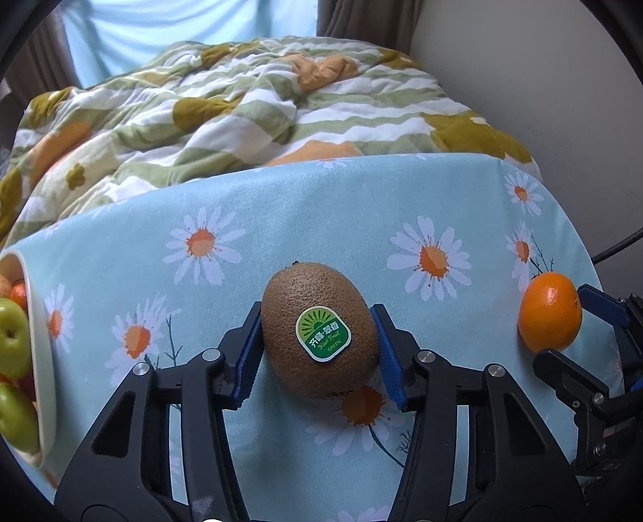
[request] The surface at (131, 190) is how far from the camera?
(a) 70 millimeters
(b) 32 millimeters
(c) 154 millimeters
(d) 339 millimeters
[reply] d
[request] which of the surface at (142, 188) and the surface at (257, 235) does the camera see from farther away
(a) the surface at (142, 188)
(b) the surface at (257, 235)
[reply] a
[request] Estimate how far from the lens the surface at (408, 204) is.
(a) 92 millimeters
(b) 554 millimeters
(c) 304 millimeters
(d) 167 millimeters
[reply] d
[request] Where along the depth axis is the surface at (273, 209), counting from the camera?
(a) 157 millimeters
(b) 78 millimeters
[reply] a
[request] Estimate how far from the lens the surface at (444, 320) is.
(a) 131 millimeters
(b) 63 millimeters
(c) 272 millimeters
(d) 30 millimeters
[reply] a
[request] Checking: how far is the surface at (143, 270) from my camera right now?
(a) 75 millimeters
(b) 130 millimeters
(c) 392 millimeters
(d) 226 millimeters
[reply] b
